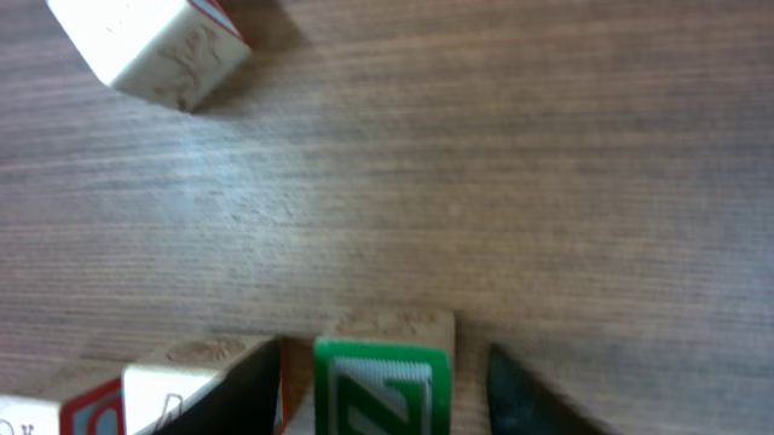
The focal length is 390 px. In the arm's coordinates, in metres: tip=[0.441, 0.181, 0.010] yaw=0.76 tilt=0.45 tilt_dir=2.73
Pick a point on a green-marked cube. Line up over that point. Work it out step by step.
Green-marked cube: at (385, 351)
Spot straight below the gripper: (382, 360)
Gap right in the image ≈ 0.003 m
Gap up in the image ≈ 0.007 m
Image right, in the arm's axes = (cos(yaw), sin(yaw)) = (cos(0.76), sin(0.76)) = (0.725, 0.689)
Image up, in the arm's axes = (-sin(yaw), cos(yaw)) = (-0.689, 0.725)
Move = gap right * image right + gap up * image up = 0.003 * (0.725, 0.689) + 0.007 * (-0.689, 0.725) = (-0.003, 0.007) m
Goal = tip + move = (0.441, 0.181) + (-0.003, 0.007) = (0.438, 0.188) m
Length of the move = sqrt((-0.003)^2 + 0.007^2) = 0.008 m
Lined up already (within 0.02 m)? 0.008 < 0.02, so yes
